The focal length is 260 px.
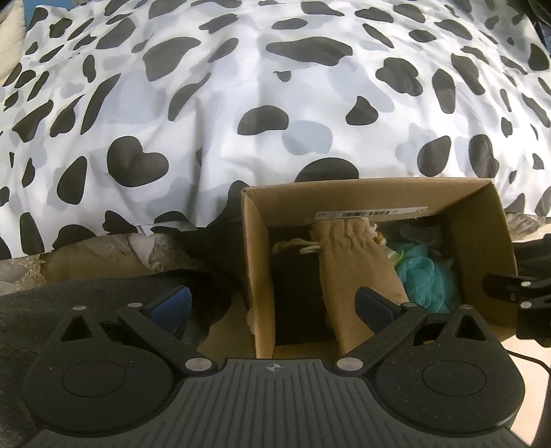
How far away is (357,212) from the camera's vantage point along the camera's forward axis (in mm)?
239

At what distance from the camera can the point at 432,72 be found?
9.83 inches

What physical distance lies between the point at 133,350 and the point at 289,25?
1.310 feet

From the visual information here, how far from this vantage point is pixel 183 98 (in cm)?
22.5

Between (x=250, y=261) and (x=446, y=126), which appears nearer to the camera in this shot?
(x=250, y=261)

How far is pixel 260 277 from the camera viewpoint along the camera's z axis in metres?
0.203

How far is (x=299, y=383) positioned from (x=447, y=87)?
1.222ft

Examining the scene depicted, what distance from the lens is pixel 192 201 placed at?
0.259m

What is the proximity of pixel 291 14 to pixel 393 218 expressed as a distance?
341mm

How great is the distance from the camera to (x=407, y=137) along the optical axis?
0.241m

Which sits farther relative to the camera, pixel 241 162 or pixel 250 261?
pixel 241 162

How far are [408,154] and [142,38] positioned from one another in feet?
1.397

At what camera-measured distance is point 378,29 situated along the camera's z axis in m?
0.282

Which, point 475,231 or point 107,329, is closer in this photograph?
point 107,329

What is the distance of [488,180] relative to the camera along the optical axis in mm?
191

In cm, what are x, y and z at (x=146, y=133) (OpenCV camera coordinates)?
(-13.5, -10.2, 23.3)

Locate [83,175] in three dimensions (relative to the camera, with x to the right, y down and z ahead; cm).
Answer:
(-22.0, -6.2, 23.1)
